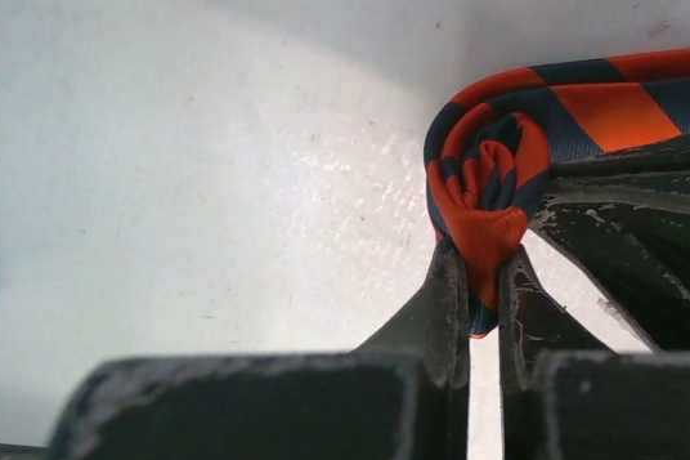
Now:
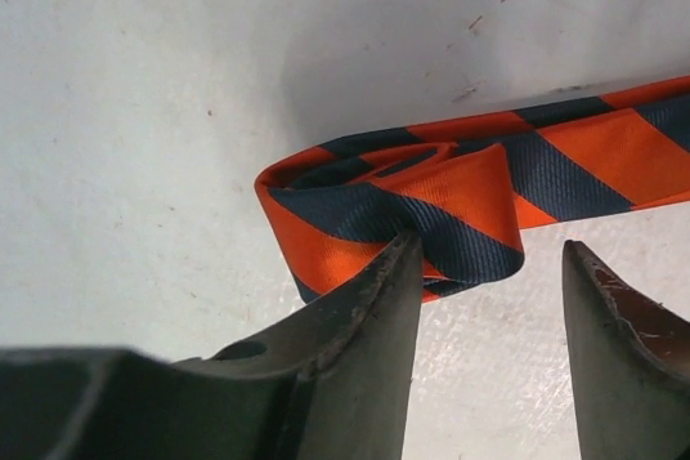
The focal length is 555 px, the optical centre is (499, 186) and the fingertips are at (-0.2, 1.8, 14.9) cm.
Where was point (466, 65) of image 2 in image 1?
[668, 0]
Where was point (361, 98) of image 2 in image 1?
[575, 24]
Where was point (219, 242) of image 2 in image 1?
[404, 160]
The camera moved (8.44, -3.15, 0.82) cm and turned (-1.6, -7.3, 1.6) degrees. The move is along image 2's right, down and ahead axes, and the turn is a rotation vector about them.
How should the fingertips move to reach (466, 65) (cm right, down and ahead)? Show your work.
In image 1: (668, 0)
Lens distortion: small
Corrected for the turn = (668, 0) rotated by (1.6, 7.3, -1.6) degrees = (745, -33)
Parallax in x = 745 − 466 = 279 px
Pixels from centre = 745 − 499 = 246 px
Depth = (focal length × move right − pixels from centre × move ahead) / parallax = (555 × 8.44 − 246 × 0.82) / 279 = (4684.2 − 201.72) / 279 = 4482.48 / 279 = 16.1 cm
Right of the camera = (x − centre x) × depth / focal length = (466 − 499) × 16.1 / 555 = -1.0 cm
Down from the camera = (y − centre y) × depth / focal length = (65 − 186) × 16.1 / 555 = -3.5 cm
From the fingertips = (right, down, depth) − fingertips = (-1.0, -3.5, 16.1) − (-0.2, 1.8, 14.9) = (-0.8, -5.3, 1.2) cm
Would closing now pinch that exact spot? no
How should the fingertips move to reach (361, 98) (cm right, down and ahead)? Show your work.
In image 1: (575, 24)
Lens distortion: small
Corrected for the turn = (575, 24) rotated by (1.6, 7.3, -1.6) degrees = (645, -1)
Parallax in x = 645 − 361 = 284 px
Pixels from centre = 645 − 499 = 146 px
Depth = (focal length × move right − pixels from centre × move ahead) / parallax = (555 × 8.44 − 146 × 0.82) / 284 = (4684.2 − 119.72) / 284 = 4564.48 / 284 = 16.1 cm
Right of the camera = (x − centre x) × depth / focal length = (361 − 499) × 16.1 / 555 = -4.0 cm
Down from the camera = (y − centre y) × depth / focal length = (98 − 186) × 16.1 / 555 = -2.6 cm
From the fingertips = (right, down, depth) − fingertips = (-4.0, -2.6, 16.1) − (-0.2, 1.8, 14.9) = (-3.8, -4.4, 1.2) cm
Would closing now pinch that exact spot? no
